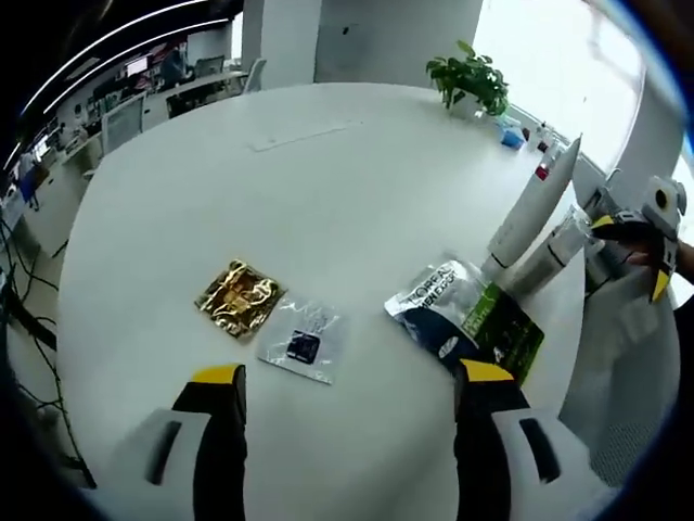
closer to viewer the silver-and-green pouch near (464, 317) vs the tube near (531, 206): tube
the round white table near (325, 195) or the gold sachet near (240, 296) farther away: round white table
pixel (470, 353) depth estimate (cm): 17.1
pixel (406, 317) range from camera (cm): 19.0
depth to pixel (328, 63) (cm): 245.8
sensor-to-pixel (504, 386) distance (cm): 6.9
